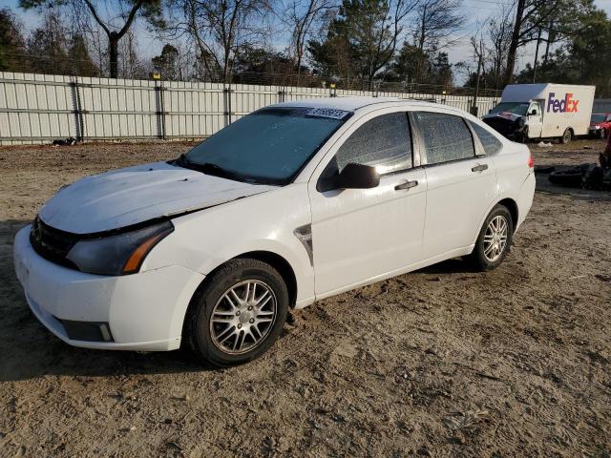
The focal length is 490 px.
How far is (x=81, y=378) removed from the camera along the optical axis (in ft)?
9.55

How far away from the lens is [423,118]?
4.15 meters

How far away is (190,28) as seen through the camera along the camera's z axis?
1058 inches

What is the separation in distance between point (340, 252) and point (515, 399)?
1.40 m

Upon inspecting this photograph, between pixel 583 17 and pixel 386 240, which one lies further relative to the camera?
pixel 583 17

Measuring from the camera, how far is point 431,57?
47.6 m

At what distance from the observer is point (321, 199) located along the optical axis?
328 centimetres

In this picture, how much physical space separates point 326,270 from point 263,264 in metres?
0.55

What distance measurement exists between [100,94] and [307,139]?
15.7 m

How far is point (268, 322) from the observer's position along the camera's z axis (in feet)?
10.3

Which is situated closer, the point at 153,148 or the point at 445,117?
the point at 445,117

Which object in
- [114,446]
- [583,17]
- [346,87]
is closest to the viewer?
[114,446]

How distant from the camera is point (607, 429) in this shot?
8.50 feet

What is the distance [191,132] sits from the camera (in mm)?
19469

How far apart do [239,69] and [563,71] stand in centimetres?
4146

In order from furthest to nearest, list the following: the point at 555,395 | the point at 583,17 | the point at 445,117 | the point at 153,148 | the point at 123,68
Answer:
the point at 583,17 → the point at 123,68 → the point at 153,148 → the point at 445,117 → the point at 555,395

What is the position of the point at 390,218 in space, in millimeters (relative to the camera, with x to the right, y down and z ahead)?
(645, -83, 3711)

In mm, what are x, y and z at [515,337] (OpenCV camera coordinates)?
(1535, 794, 3600)

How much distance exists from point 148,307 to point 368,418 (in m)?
1.33

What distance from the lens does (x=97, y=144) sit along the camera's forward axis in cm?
1683

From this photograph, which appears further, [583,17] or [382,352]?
[583,17]

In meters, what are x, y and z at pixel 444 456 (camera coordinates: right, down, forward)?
(0.67, 1.10, 2.38)

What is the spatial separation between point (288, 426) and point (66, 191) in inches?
89.2
